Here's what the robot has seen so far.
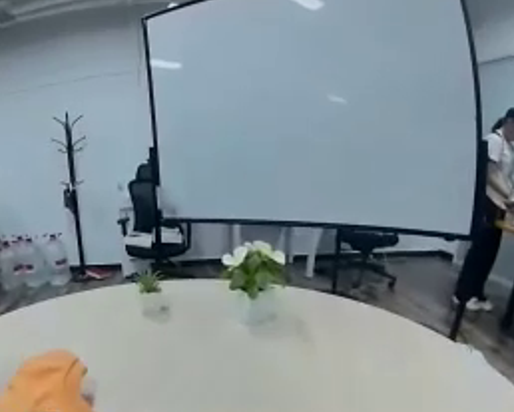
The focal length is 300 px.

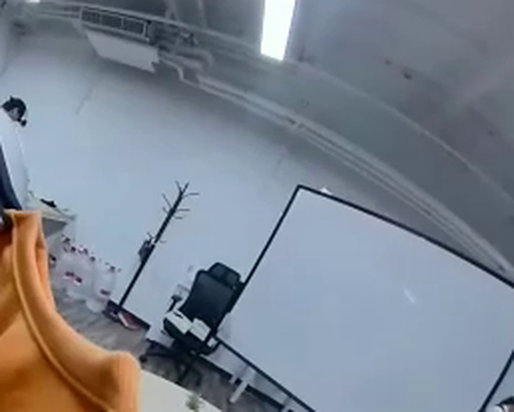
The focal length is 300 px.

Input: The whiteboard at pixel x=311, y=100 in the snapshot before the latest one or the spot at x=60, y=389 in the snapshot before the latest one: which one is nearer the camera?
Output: the spot at x=60, y=389 in the snapshot before the latest one
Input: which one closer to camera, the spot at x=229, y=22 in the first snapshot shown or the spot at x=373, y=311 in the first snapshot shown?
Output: the spot at x=373, y=311 in the first snapshot shown
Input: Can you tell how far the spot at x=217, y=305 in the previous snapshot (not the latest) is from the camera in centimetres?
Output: about 62.4 cm
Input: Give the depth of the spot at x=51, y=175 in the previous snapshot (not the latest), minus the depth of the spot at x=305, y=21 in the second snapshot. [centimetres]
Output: -46.1 cm
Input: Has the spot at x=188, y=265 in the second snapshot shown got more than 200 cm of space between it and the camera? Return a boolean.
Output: true
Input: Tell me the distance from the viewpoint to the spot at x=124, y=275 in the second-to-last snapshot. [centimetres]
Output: about 283.5 cm
